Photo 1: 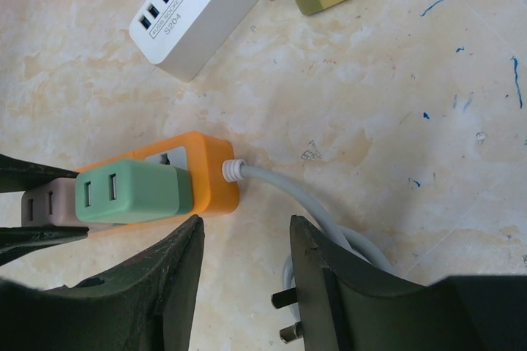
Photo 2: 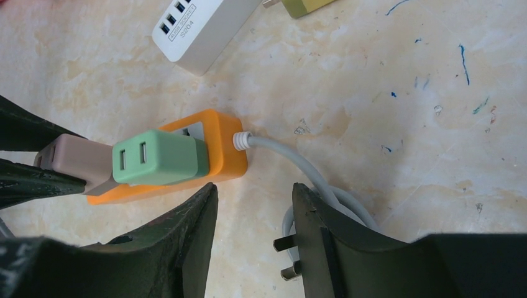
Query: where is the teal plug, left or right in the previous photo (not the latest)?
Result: Left
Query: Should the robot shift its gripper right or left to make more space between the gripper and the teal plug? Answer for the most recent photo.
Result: Right
